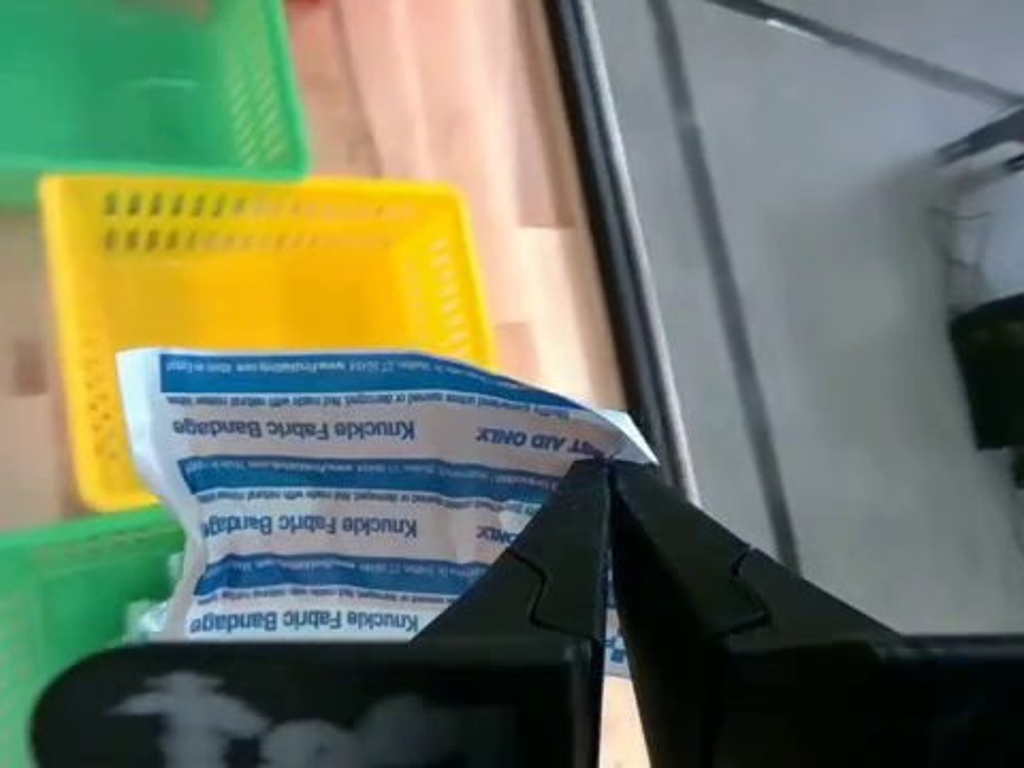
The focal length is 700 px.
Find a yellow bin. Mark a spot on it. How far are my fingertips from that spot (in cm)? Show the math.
Where the fingertips would meet: at (624, 503), depth ≈ 10.9 cm
Yellow bin: at (318, 263), depth ≈ 31.9 cm
Forward = object depth - fingertip depth = 31.9 - 10.9 = 21.0 cm
Right of the fingertips ≈ -11.9 cm
Down from the fingertips ≈ -7.4 cm
Total distance = sqrt(forward^2 + right^2 + down^2) = sqrt(21.0^2 + (-11.9)^2 + (-7.4)^2) = 25.2 cm
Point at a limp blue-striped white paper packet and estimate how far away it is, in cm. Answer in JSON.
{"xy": [353, 470], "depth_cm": 12.0}
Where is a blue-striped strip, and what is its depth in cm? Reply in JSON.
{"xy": [244, 572], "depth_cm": 12.1}
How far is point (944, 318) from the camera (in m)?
2.39
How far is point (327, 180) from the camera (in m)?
0.28
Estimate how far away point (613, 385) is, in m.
0.41
